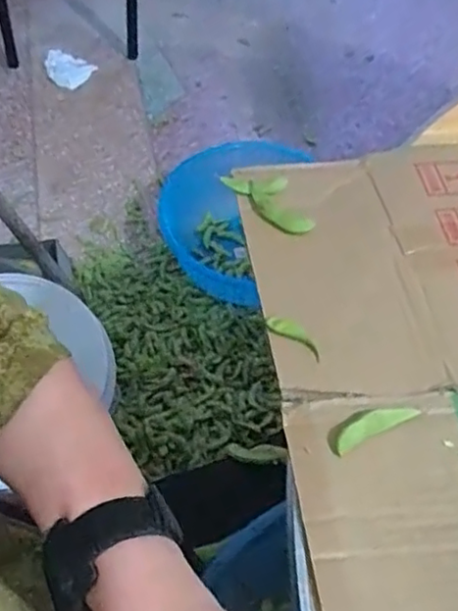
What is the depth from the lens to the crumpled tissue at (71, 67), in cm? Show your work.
Opposite edges: (44, 59), (89, 79)
True size across the line of sight ≈ 14.3 cm
Size in pixels = √((89 − 44)² + (79 − 59)²) = 49 px
Focal length ≈ 630 px
Distance from the camera = focal length × true size ÷ size in pixels = 630 × 14.3 ÷ 49 = 183.9 cm
